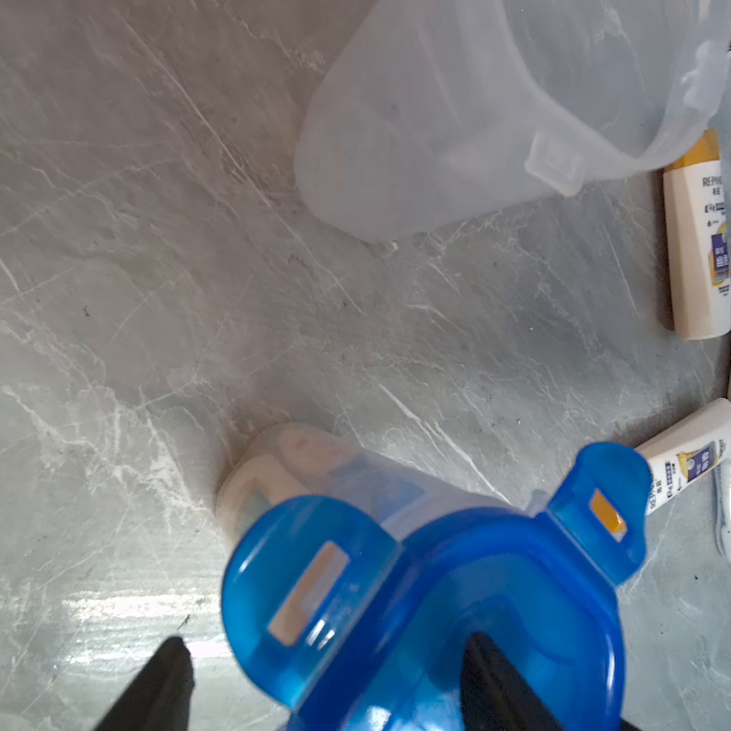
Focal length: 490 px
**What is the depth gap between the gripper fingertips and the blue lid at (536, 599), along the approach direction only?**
Looking down the gripper's axis, the fingertips are behind the blue lid at (536, 599) by 1.1 cm.

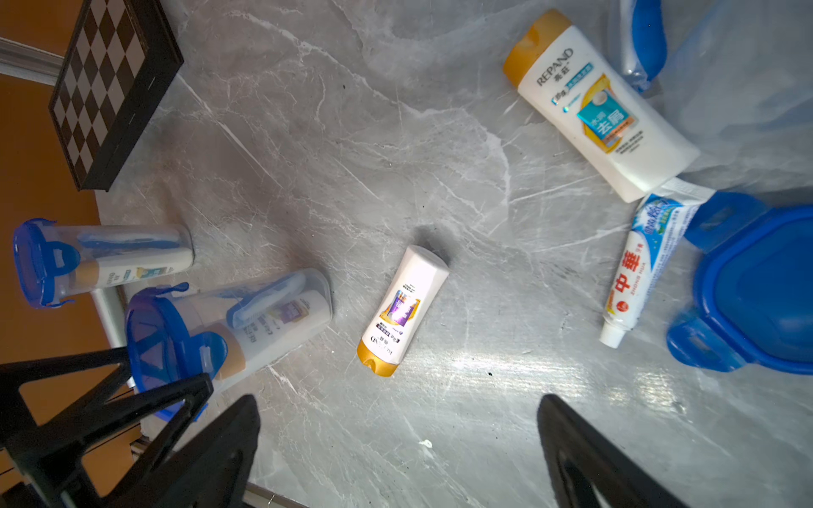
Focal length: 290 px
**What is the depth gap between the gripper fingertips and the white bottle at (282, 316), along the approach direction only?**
Looking down the gripper's axis, the fingertips are behind the white bottle at (282, 316) by 13.6 cm.

